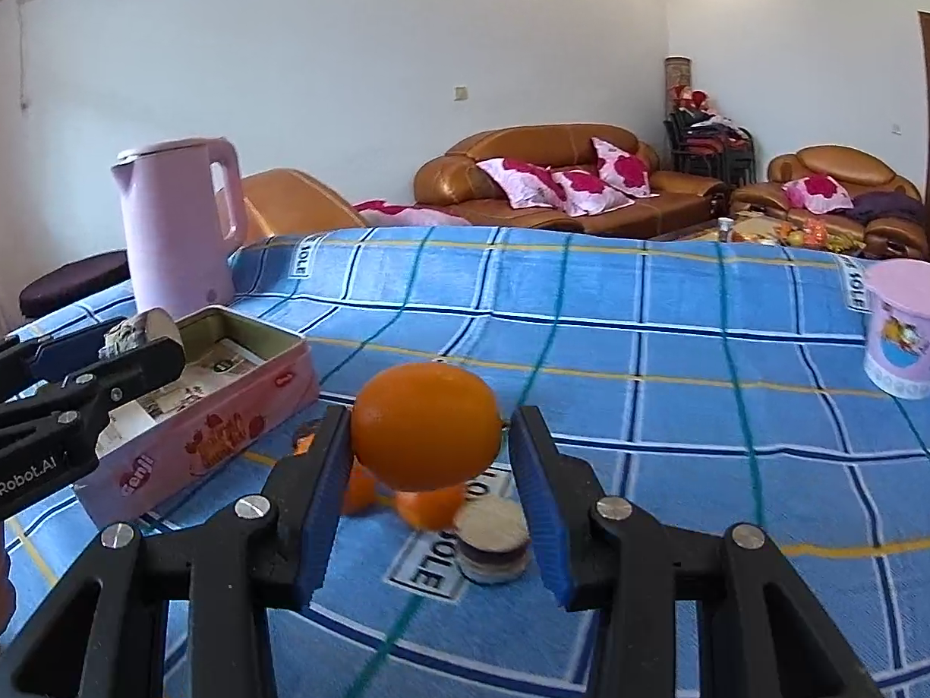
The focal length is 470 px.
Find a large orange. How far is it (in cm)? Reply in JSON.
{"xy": [429, 425], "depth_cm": 10.6}
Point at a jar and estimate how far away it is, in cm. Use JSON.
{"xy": [493, 539], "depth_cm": 17.4}
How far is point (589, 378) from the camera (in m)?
0.327
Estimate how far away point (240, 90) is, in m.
2.082
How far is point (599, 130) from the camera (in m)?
3.082
